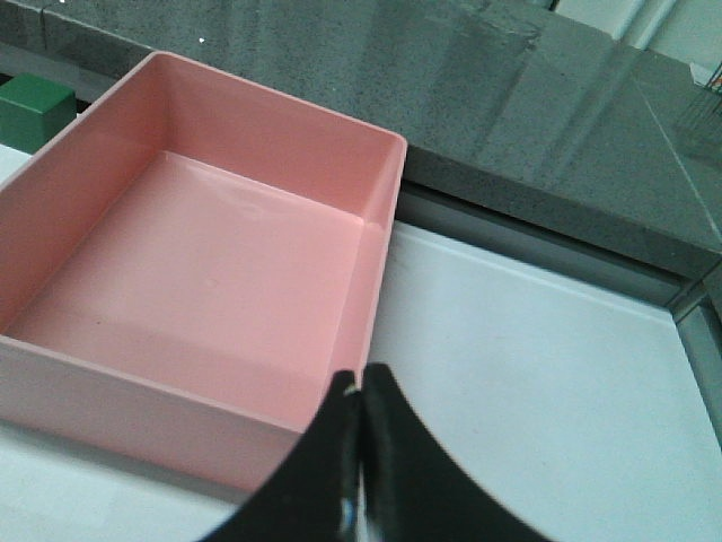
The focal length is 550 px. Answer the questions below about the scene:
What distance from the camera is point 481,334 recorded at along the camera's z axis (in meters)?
0.513

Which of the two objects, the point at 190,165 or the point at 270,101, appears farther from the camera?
the point at 190,165

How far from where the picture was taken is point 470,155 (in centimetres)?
55.1

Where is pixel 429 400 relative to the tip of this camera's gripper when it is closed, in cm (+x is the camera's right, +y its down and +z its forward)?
(5.4, 8.1, 32.7)

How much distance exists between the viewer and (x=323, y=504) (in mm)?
68

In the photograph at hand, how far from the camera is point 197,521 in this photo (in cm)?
33.1

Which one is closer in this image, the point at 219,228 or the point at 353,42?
the point at 219,228

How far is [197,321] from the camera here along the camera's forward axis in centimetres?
42.6

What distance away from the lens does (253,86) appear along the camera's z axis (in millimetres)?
496

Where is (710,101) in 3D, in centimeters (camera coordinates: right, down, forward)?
(58.4, -26.0, 92.8)

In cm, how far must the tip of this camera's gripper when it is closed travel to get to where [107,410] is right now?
23.6

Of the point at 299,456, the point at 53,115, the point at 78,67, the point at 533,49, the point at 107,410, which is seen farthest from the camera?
the point at 533,49

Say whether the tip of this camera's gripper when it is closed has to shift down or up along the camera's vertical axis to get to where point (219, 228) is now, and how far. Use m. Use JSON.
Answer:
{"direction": "up", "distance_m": 0.058}

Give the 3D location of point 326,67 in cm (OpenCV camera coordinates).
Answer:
(-3.3, -20.3, 59.4)

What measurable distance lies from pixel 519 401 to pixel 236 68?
1.308ft

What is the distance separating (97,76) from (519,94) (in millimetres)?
482

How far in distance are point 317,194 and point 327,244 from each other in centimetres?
6.2

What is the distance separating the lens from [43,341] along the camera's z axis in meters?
0.377

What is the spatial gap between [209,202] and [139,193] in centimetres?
6.1

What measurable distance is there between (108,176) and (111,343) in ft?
0.485

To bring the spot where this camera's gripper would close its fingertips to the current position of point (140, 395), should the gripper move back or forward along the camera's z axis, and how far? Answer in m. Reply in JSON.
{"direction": "forward", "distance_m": 0.167}

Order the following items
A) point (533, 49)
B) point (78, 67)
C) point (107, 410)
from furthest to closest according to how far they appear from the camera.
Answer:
point (533, 49)
point (78, 67)
point (107, 410)

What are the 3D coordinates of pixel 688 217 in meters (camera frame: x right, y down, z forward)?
(0.353, -0.043, 0.597)

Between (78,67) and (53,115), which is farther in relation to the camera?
(78,67)

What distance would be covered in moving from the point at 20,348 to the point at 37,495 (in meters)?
0.102

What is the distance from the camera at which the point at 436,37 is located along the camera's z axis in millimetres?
751

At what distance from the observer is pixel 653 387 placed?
0.533m
